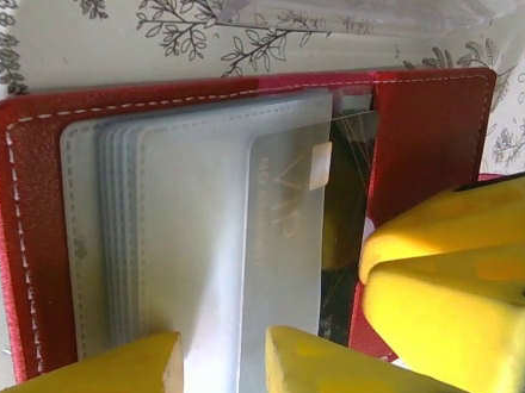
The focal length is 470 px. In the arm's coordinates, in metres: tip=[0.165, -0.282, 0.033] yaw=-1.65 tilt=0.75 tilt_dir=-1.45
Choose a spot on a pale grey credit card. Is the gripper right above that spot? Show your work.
Pale grey credit card: pixel (289, 216)
Spot straight below the gripper: (207, 340)
Gap right in the image ~ 0.024 m
Gap up in the image ~ 0.021 m
Image right, in the arm's axes = (cos(yaw), sin(yaw)) = (cos(-1.65), sin(-1.65)) = (-0.079, -0.997)
Image up, in the arm's axes = (-sin(yaw), cos(yaw)) = (0.997, -0.079)
Move = gap right * image right + gap up * image up = 0.024 * (-0.079, -0.997) + 0.021 * (0.997, -0.079) = (0.019, -0.026) m
Target = tip + move = (0.165, -0.282) + (0.019, -0.026) = (0.184, -0.308) m
Distance to move = sqrt(0.019**2 + (-0.026)**2) = 0.032 m
Lined up (within 0.02 m)? 0.032 >= 0.02, so no
